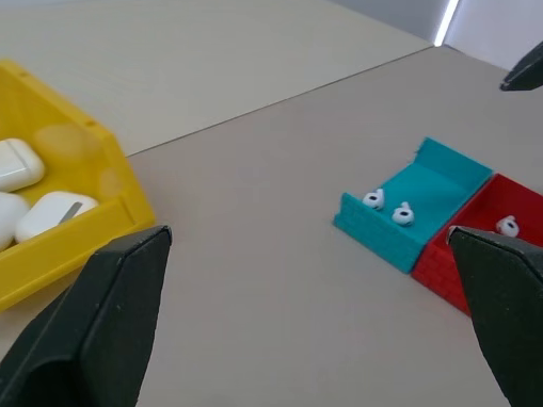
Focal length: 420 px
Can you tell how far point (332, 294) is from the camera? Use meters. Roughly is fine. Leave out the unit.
0.28
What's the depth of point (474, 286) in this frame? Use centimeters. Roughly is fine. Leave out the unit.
9
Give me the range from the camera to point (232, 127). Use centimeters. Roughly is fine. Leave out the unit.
43
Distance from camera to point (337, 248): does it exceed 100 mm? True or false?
true
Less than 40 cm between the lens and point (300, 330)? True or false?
true
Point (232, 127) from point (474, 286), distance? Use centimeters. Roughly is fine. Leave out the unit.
36
